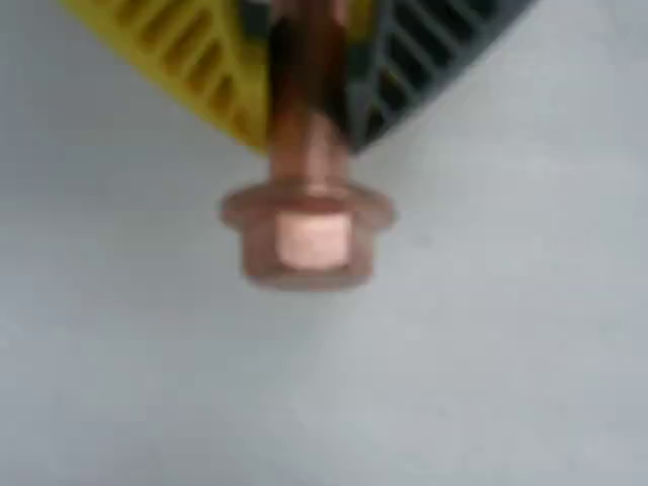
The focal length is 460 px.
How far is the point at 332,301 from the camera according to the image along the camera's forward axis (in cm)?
16.5

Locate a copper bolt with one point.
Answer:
(308, 218)
